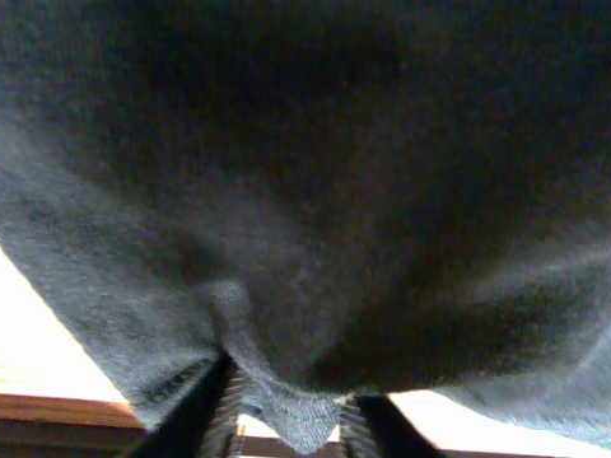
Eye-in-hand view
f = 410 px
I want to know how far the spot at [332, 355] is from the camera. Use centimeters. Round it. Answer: Approximately 8 cm.
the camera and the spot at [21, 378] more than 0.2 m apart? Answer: no
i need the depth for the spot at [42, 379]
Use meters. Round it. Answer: 0.10 m, roughly.
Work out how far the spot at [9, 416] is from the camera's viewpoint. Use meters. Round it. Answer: Estimated at 0.12 m.
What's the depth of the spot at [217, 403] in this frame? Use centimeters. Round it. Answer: Its depth is about 7 cm.
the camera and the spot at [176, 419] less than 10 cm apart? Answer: yes
